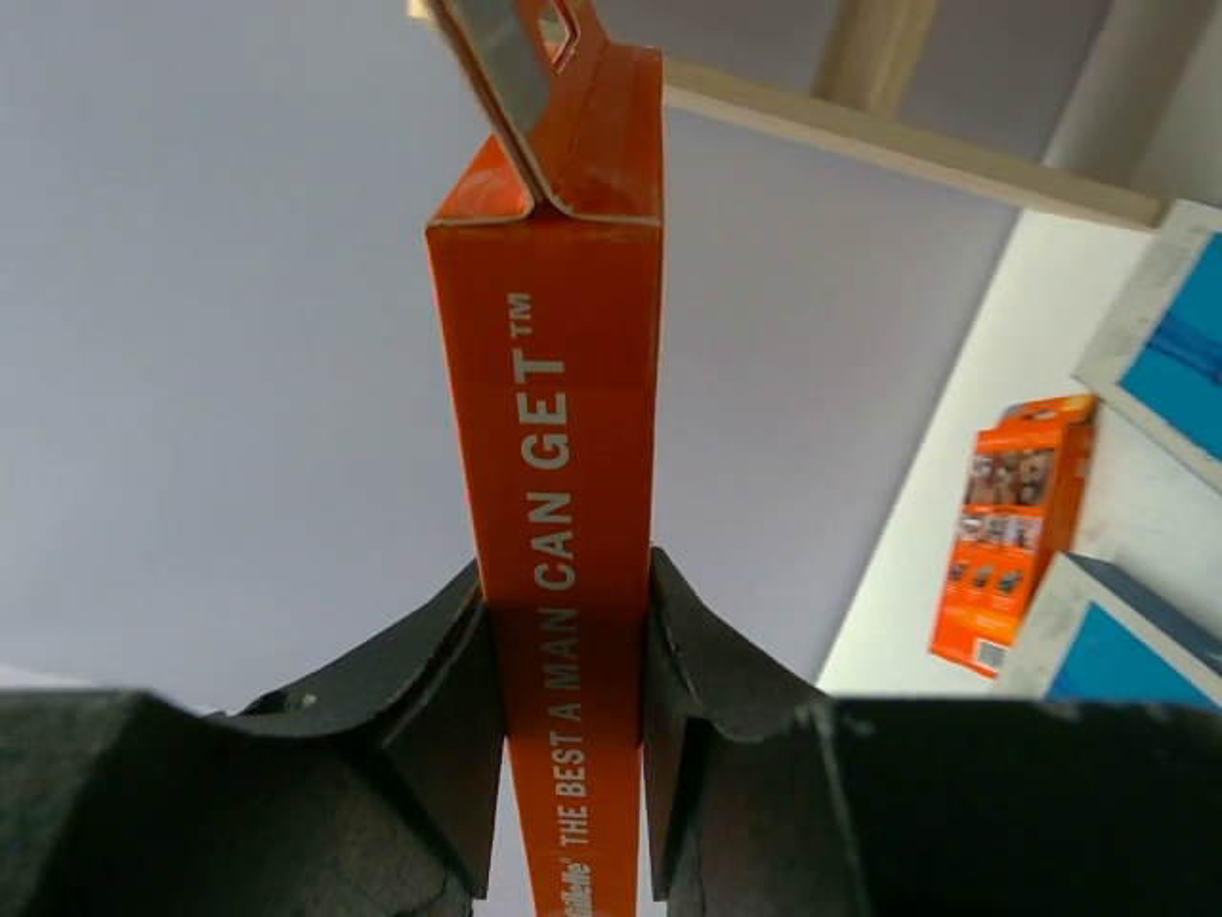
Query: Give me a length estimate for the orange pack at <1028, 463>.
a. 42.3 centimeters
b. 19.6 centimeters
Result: b.
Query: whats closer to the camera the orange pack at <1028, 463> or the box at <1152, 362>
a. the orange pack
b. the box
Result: b.
